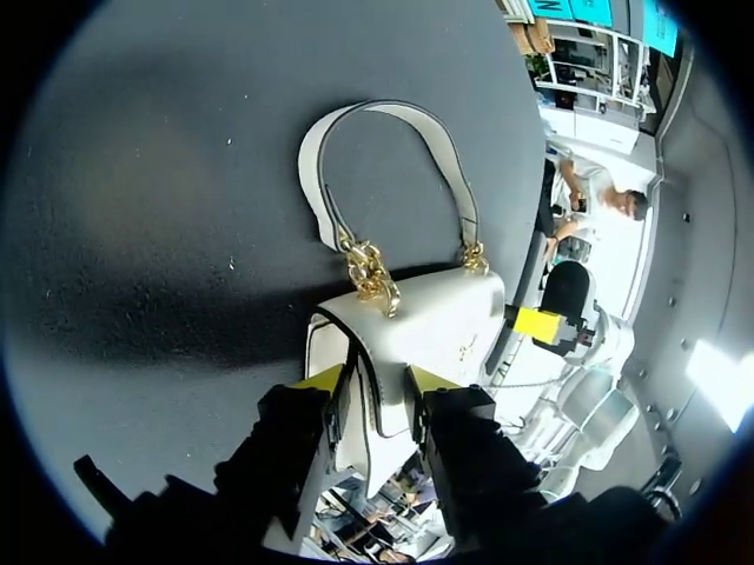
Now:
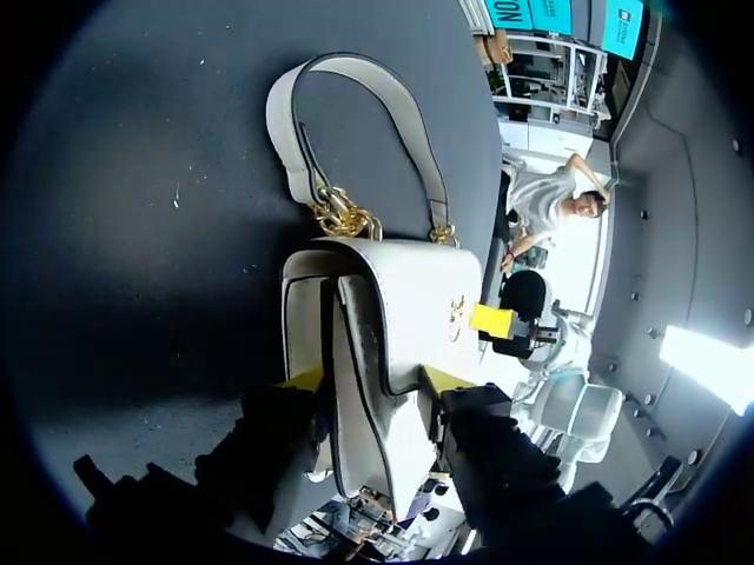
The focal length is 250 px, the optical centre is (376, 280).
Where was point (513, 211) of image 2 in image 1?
[556, 204]
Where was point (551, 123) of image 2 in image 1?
[598, 112]
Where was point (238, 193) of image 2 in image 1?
[276, 243]
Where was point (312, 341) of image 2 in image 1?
[342, 357]
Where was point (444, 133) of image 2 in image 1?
[482, 142]
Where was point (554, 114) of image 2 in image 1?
[600, 104]
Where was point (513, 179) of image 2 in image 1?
[558, 169]
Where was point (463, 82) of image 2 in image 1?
[503, 83]
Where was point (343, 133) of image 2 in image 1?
[373, 167]
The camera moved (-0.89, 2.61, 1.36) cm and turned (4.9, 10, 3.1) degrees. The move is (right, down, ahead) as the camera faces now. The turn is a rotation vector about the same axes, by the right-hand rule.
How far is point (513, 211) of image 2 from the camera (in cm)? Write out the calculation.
Same point in image 1: (556, 204)
Lens distortion: too large to triangulate
Depth by eye ≈ 140.0 cm
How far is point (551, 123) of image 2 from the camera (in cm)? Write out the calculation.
Same point in image 1: (598, 112)
Lens distortion: too large to triangulate
Depth by eye ≈ 255.5 cm
